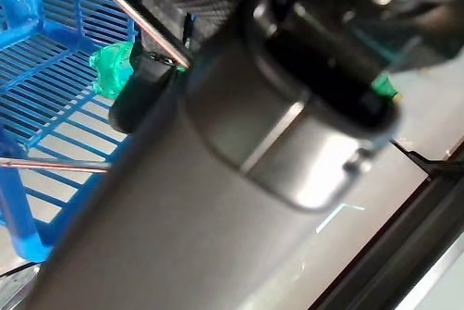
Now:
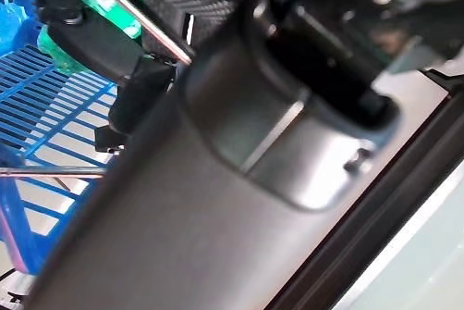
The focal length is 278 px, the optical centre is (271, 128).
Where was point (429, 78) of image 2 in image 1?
[409, 158]
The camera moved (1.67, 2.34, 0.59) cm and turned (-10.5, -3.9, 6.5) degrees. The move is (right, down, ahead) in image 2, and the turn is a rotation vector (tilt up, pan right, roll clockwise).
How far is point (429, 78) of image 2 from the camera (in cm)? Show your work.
Same point in image 1: (409, 158)
Lens distortion: small
Without the rotation = (409, 158) rotated by (10.5, 3.9, -6.5) degrees = (433, 90)
Shift in y = 90 − 78 = 12 px
Pixels from centre = 90 − 128 = -38 px
Depth = (focal length × move down − pixels from centre × move ahead) / shift = (278 × 2.34 − (-38) × 0.59) / 12 = (650.52 − (-22.42)) / 12 = 672.94 / 12 = 56.1 cm
